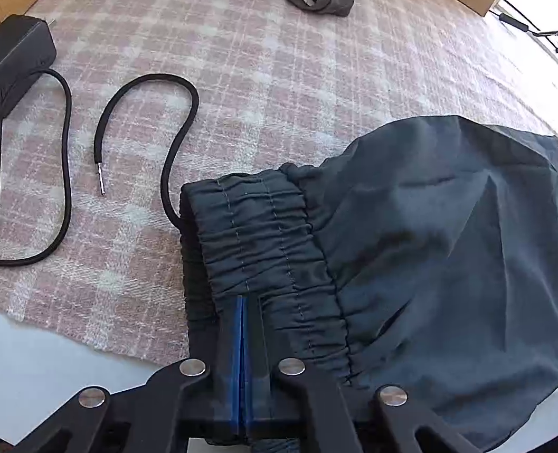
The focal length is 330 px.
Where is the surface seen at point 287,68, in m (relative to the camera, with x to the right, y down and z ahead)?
(0.009, -0.117, 0.221)

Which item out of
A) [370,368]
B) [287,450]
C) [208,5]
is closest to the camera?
[287,450]

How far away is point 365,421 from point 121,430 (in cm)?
5.8

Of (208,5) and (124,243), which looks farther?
(208,5)

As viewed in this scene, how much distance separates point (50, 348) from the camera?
0.13m

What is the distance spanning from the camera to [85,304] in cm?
14.2

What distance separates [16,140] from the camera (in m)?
0.15

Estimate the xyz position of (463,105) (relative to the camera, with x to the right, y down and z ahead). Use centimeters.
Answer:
(19.3, -11.9, 27.5)

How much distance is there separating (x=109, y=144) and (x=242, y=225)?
10.4cm

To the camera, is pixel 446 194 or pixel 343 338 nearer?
pixel 343 338

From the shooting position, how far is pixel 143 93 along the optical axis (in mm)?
185

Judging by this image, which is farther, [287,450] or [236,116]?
[236,116]

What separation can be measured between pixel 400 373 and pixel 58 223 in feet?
0.66

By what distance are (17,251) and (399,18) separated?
41.7 centimetres

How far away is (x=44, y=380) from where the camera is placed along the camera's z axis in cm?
12.3

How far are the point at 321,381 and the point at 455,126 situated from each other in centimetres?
21.8

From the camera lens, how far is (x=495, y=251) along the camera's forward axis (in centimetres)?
19.2

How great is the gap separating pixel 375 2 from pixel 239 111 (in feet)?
0.81

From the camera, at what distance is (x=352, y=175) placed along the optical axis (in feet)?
0.52

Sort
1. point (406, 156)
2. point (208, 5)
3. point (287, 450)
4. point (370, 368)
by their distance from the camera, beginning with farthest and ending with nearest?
point (208, 5) → point (406, 156) → point (370, 368) → point (287, 450)

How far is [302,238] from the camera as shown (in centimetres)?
14.2

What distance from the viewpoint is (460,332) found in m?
0.17

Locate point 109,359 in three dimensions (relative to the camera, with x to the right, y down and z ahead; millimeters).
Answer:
(-84, 70, 138)
